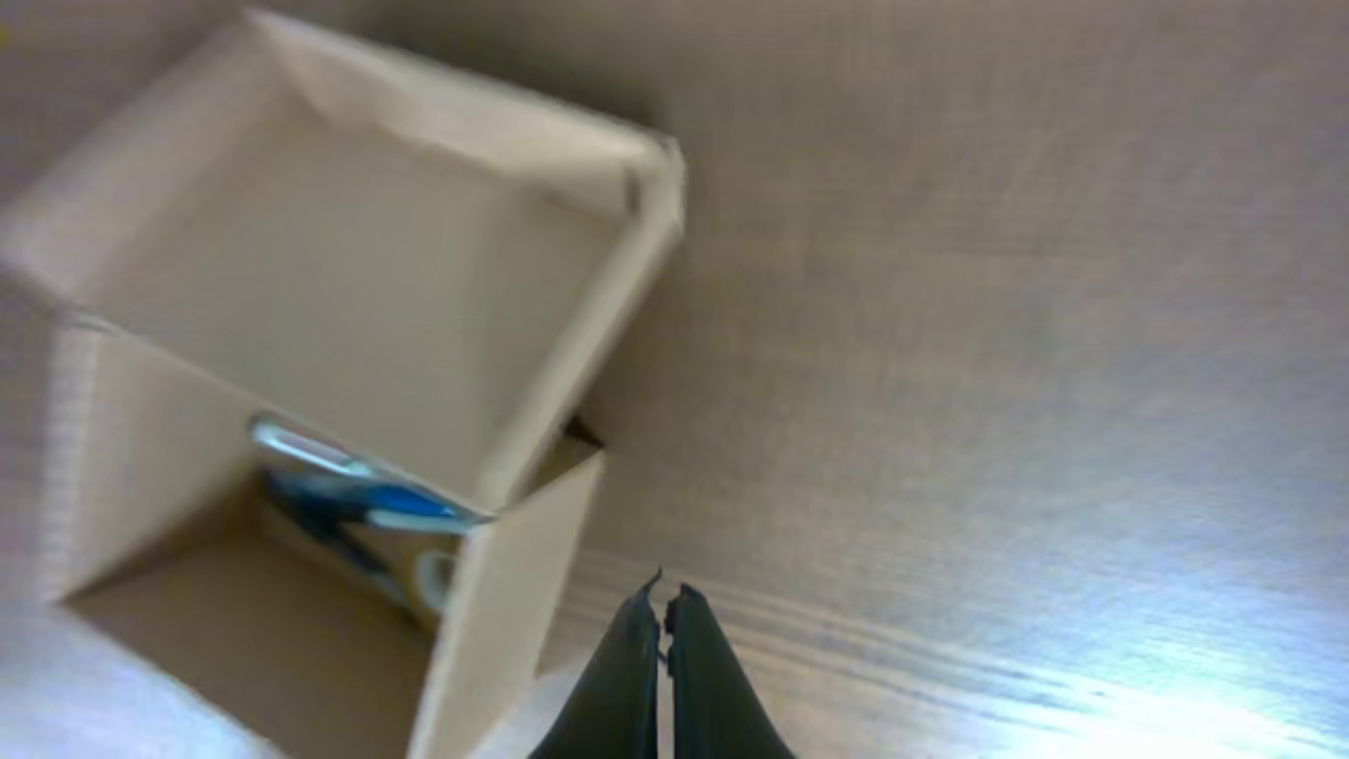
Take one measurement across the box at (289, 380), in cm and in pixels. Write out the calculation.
Actual span: about 26.7 cm
Endpoints: (190, 685), (397, 54)
Apparent span = sqrt((397 - 190)^2 + (685 - 54)^2) = 664 px
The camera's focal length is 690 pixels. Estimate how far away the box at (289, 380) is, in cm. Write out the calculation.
Distance from the camera = focal length * actual span / apparent span = 690 * 26.7 / 664 = 27.7 cm
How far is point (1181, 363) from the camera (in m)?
0.227
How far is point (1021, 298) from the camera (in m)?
0.239
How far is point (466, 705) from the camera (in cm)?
25.8
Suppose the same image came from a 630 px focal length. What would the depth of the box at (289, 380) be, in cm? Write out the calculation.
Distance from the camera = focal length * actual span / apparent span = 630 * 26.7 / 664 = 25.3 cm
